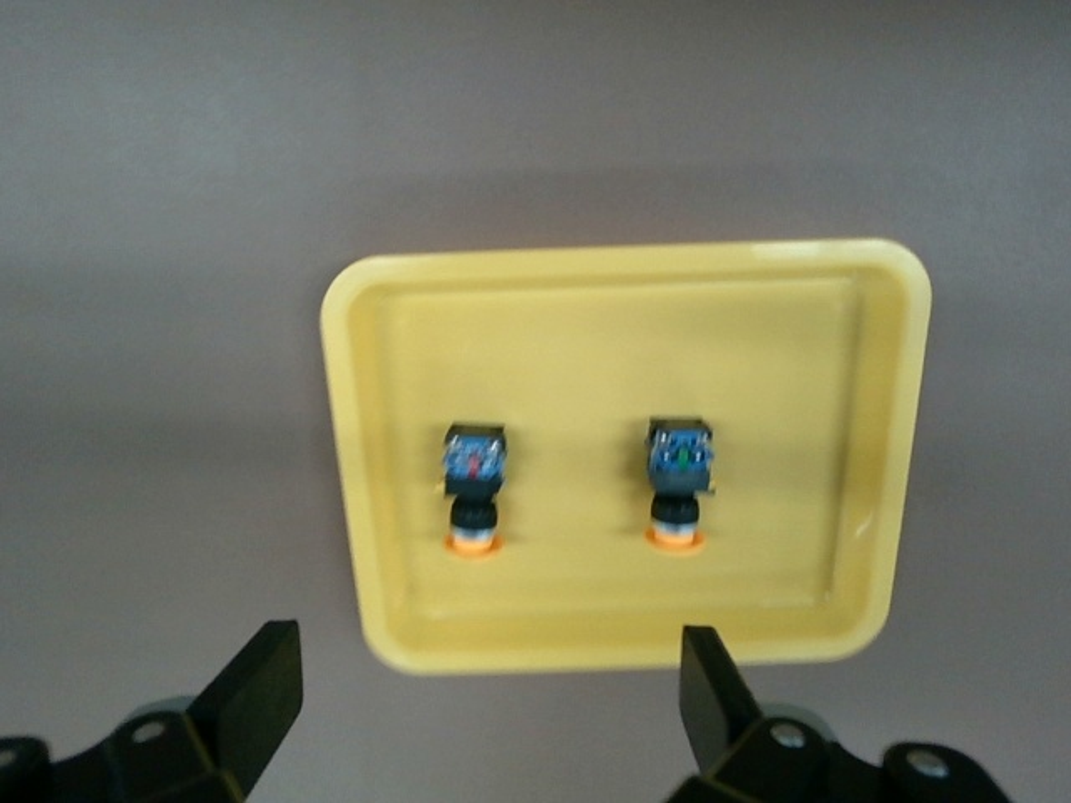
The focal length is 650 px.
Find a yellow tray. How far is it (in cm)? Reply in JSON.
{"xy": [790, 343], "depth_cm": 38.3}
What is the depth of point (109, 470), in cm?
40.6
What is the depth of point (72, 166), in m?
0.355
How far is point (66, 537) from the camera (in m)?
0.419
